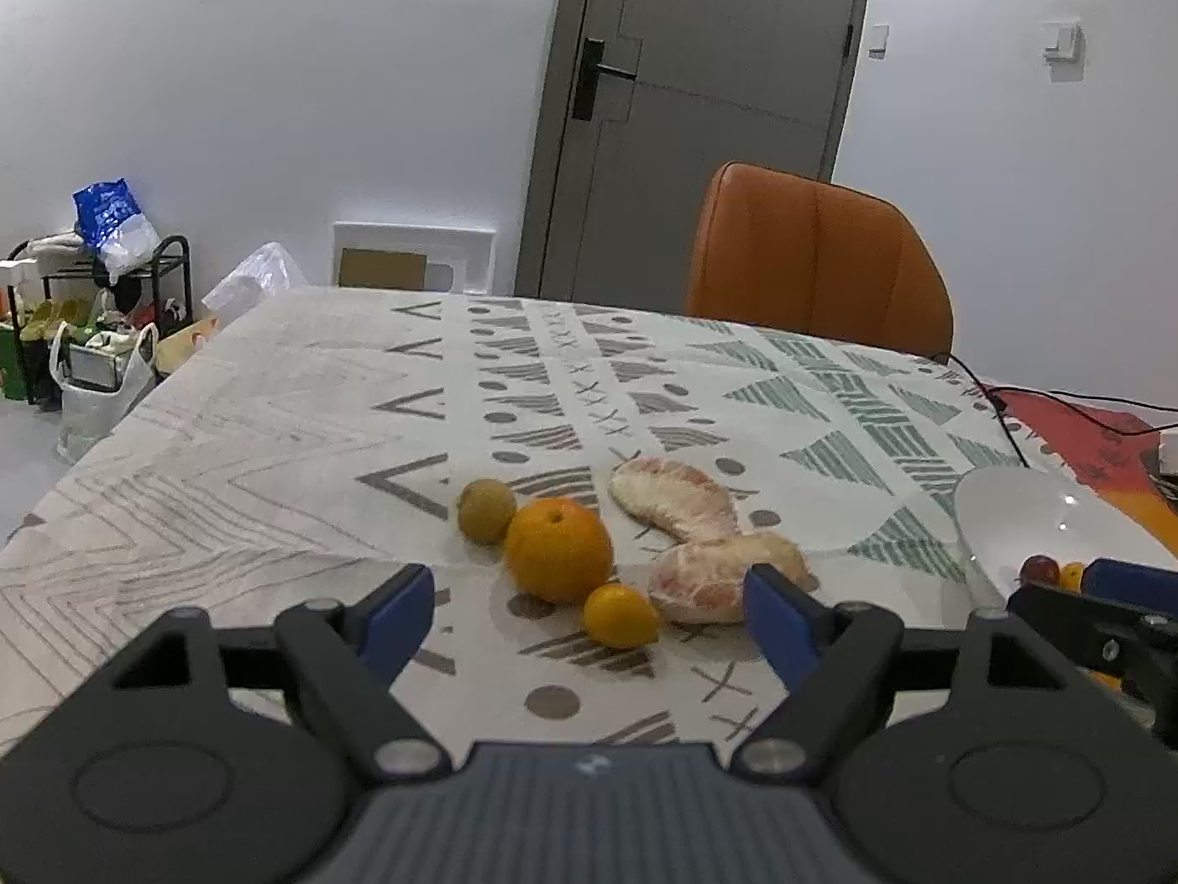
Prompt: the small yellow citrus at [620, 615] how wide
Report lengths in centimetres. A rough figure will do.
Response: 3 centimetres

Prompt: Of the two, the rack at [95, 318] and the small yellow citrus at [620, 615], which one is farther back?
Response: the rack

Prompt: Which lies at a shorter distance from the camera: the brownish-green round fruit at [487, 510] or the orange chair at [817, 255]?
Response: the brownish-green round fruit

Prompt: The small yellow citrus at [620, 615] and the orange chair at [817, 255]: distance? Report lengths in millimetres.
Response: 788 millimetres

